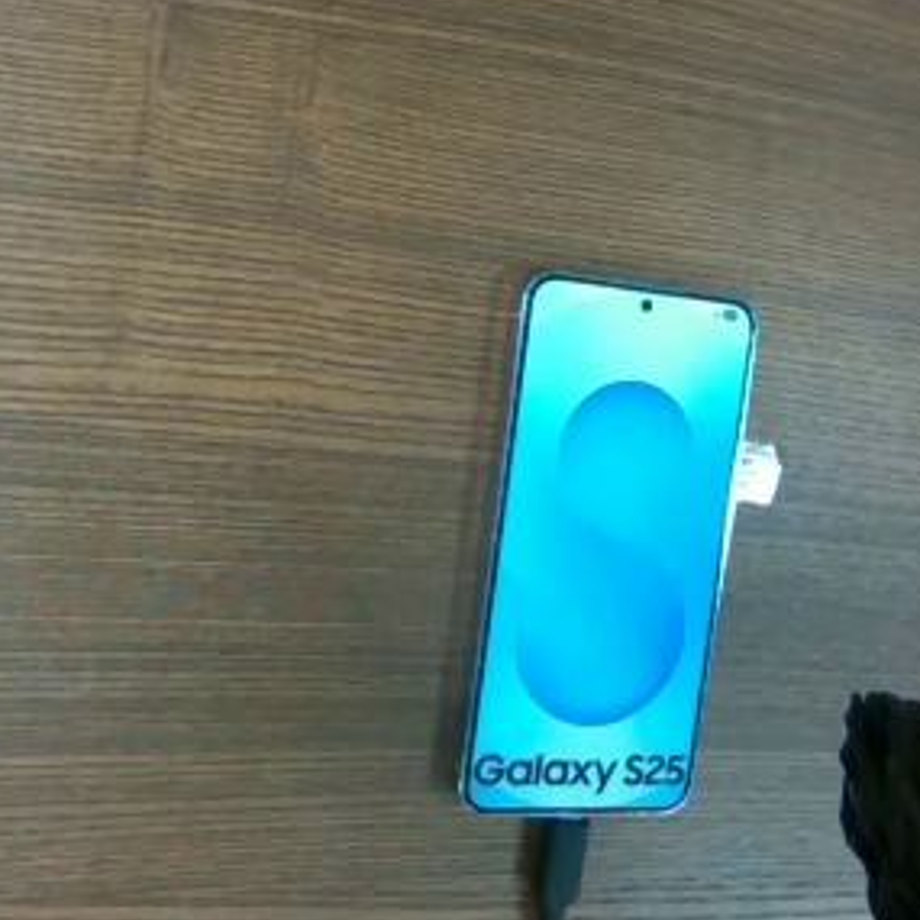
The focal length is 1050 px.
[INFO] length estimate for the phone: 14.4cm.
